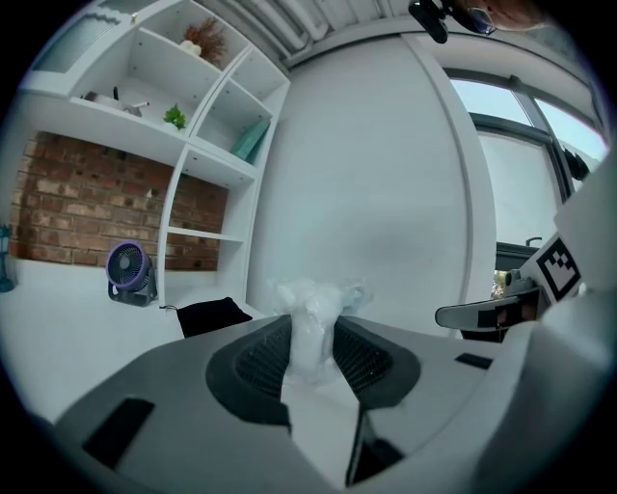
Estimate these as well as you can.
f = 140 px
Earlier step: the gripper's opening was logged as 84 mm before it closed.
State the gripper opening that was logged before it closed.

The gripper opening was logged as 84 mm.

camera to the wad @ (310, 315) distance pls

approx. 3.4 in

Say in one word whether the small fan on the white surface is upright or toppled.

Upright

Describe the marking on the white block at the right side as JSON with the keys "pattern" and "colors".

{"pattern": "square pixelated marker", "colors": ["black", "white"]}

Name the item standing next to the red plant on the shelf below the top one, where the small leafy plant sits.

The small leafy plant there is green, not red.

